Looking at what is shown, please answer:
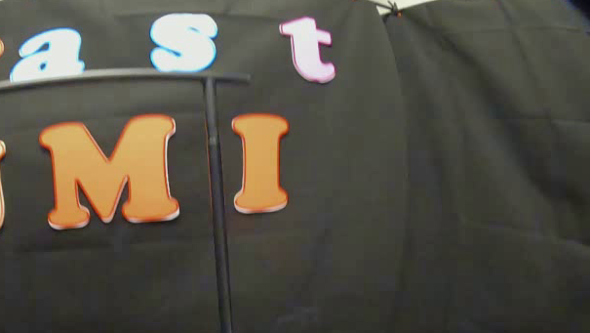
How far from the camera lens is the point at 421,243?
1.16 meters

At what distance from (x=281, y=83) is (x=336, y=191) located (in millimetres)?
435

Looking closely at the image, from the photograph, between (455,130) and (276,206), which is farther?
(455,130)

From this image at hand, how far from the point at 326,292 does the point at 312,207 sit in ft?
1.11

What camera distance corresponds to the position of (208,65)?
2.907ft

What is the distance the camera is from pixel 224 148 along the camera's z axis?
2.894 feet

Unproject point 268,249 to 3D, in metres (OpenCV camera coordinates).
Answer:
(-0.077, 0.284, 0.911)

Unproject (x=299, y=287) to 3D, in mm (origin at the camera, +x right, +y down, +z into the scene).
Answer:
(29, 441, 948)

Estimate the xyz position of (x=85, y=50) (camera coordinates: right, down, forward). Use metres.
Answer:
(-0.577, -0.457, 0.733)

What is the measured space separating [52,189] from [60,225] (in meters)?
0.12

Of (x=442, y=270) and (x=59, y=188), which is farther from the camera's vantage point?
(x=442, y=270)

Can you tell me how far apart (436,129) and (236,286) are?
104.0 cm

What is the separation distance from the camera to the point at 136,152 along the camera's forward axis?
0.76 meters

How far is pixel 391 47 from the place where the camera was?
1234 mm

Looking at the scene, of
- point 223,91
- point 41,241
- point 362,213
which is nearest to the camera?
point 41,241

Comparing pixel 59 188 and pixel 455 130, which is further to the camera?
pixel 455 130

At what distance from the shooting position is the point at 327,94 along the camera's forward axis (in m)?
1.05

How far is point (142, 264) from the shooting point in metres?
0.74

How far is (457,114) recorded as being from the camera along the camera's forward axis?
1.19m

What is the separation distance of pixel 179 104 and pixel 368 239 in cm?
80.6

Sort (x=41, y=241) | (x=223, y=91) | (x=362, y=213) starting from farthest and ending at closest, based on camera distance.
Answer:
(x=362, y=213), (x=223, y=91), (x=41, y=241)

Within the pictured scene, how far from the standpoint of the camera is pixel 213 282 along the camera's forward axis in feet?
2.71

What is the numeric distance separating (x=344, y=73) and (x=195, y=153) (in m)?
0.64
